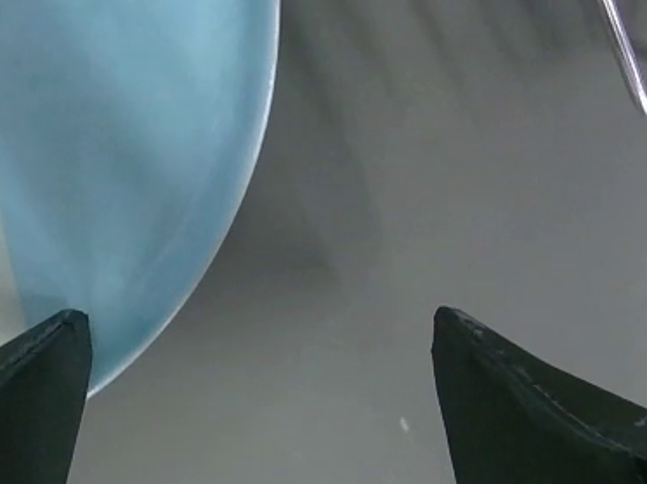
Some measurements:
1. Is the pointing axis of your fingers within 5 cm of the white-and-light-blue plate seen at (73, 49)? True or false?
false
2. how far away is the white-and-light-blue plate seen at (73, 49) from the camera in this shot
13.1 cm
